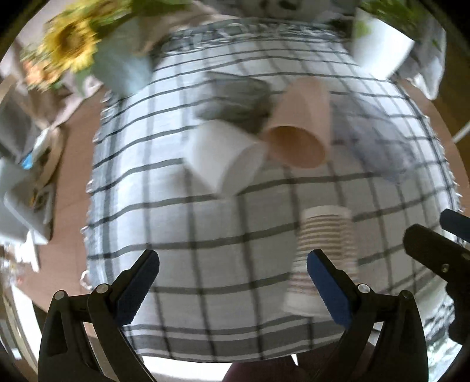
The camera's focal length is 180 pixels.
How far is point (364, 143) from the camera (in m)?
0.20
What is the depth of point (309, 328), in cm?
15.3
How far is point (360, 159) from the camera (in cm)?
19.7
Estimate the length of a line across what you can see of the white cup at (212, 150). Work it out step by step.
Physical size ≈ 8.5 cm
Edges: (189, 135), (254, 178)
Size in the image = √((254 - 189)² + (178 - 135)²) = 78 px
